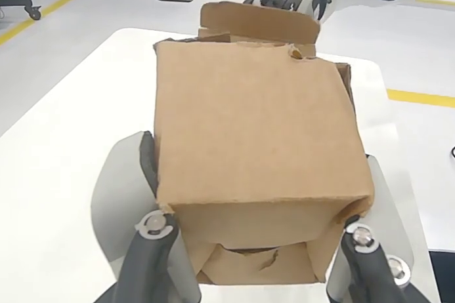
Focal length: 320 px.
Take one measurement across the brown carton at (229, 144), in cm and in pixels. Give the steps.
True span ≈ 7.1 cm
Endpoints: (156, 147), (359, 139)
Apparent span = √((359 - 156)² + (147 - 139)²) = 203 px
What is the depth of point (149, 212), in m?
0.09
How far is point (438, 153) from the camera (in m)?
1.37
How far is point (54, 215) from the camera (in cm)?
36.4
